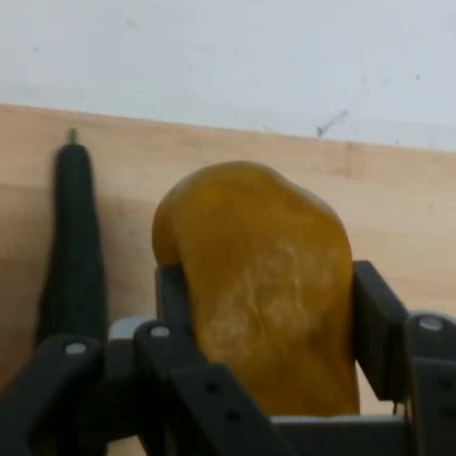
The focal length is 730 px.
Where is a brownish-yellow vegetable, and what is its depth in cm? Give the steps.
Pixel: (263, 249)
Endpoints: (190, 293), (350, 285)
Size in pixels = sqrt((350 - 190)**2 + (293 - 285)**2) = 160 px
Physical size ~ 3.9 cm
Distance = focal length * physical size / size in pixels = 730 * 3.9 / 160 = 17.8 cm
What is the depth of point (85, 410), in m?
0.14
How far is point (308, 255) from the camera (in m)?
0.17
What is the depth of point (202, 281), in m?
0.17
